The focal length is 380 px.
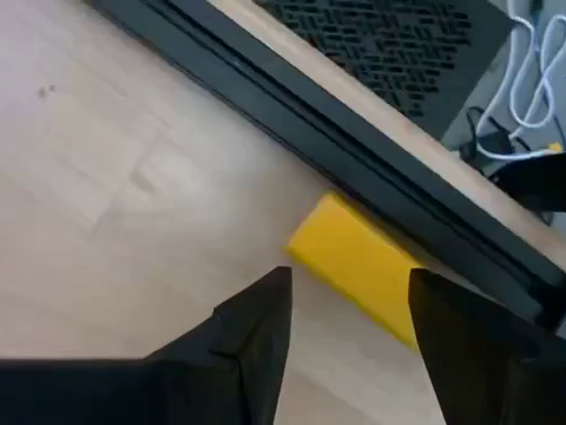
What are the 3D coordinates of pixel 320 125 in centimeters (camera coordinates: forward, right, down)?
(12.3, 1.2, -2.8)

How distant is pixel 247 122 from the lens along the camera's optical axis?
13.3cm

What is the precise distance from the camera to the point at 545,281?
0.116m

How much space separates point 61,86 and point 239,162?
0.064m

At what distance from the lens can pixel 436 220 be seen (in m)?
0.120

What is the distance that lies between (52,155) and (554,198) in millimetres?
200

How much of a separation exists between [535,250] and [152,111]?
0.136 metres

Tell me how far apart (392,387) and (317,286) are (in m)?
0.048

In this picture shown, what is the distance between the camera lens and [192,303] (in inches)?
5.45

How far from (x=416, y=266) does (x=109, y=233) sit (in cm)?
10.5

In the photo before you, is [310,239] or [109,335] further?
[109,335]

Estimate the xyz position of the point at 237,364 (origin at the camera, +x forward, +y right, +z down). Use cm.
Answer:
(6.0, -0.7, 2.3)

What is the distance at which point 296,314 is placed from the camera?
138 mm

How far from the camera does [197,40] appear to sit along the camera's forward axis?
0.402 ft

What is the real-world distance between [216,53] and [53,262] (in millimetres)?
90

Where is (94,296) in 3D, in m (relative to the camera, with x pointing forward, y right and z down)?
(0.139, -0.065, 0.029)

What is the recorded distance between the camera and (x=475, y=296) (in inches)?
3.09

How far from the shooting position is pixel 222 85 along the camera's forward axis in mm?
124

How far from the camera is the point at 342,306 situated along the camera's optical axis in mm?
137
